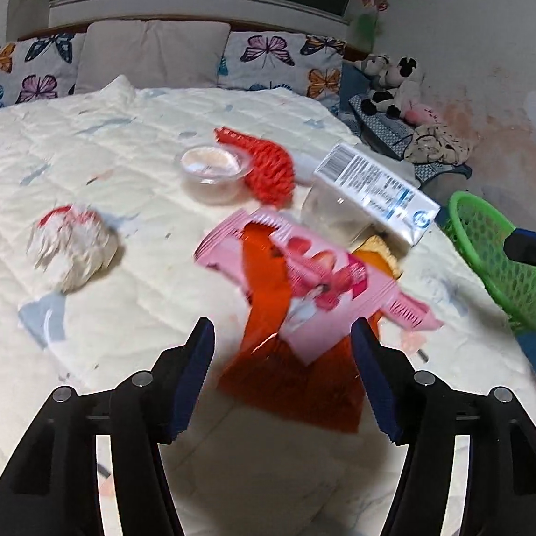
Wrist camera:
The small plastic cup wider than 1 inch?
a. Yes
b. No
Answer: a. Yes
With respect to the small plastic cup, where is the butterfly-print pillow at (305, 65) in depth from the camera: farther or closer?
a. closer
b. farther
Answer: b. farther
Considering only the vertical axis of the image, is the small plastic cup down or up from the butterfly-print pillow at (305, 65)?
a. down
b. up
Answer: a. down
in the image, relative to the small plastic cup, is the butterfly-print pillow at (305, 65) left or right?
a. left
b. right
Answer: b. right
